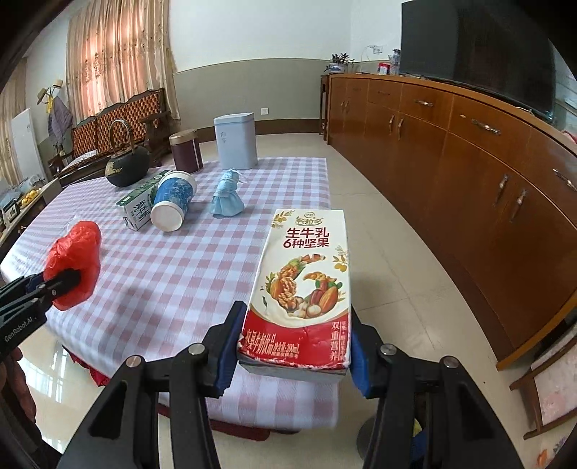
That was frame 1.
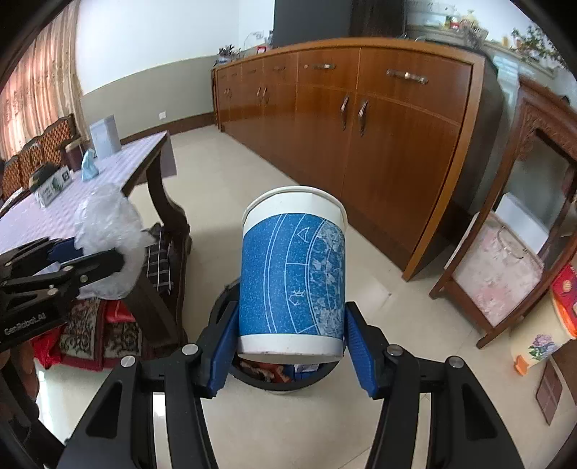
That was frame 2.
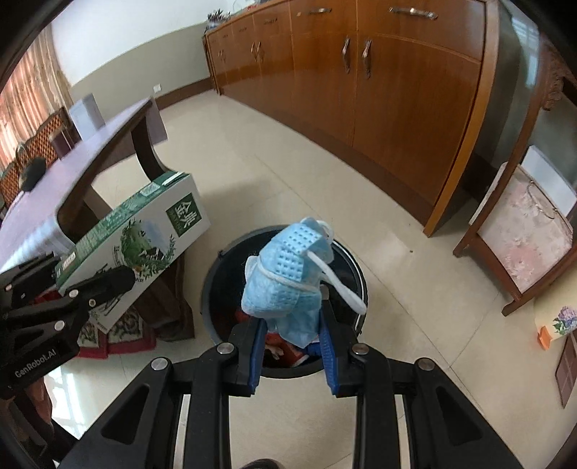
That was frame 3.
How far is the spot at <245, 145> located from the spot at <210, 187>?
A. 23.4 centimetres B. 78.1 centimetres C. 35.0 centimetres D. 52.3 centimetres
C
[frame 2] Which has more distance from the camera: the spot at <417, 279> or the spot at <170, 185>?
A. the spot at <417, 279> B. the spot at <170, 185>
B
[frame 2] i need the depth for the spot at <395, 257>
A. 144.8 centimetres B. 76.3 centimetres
B
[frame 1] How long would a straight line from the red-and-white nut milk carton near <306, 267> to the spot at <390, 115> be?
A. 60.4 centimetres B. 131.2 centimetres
B
